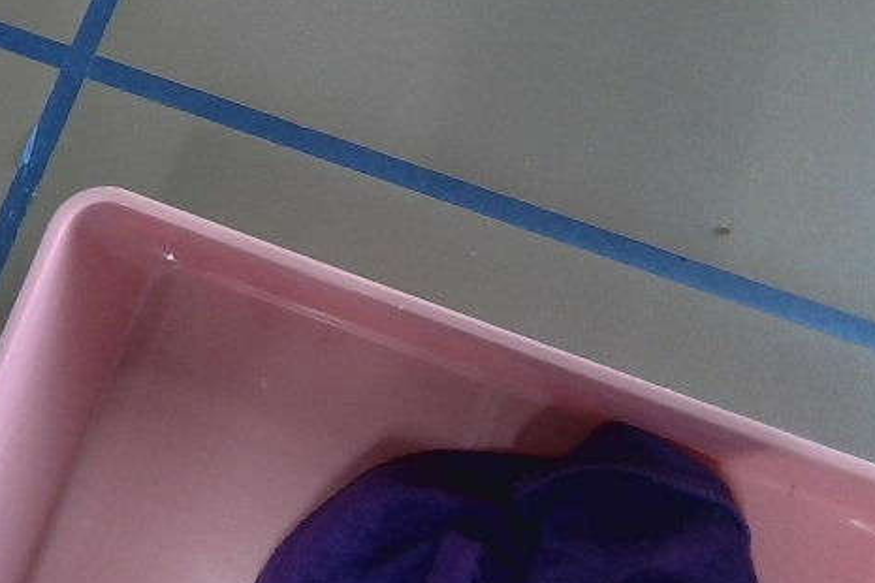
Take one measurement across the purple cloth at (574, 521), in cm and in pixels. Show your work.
True size ≈ 15.4 cm
Edges: (302, 521), (744, 521)
Size in the image = 744 - 302 = 442 px
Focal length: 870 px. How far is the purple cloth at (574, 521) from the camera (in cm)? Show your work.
Distance = focal length · true size / size in the image = 870 · 15.4 / 442 = 30.3 cm
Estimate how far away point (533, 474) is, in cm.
30.1
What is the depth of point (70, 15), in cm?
34.8
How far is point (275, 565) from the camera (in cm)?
29.7
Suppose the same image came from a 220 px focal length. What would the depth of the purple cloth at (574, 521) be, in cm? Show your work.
Distance = focal length · true size / size in the image = 220 · 15.4 / 442 = 7.7 cm
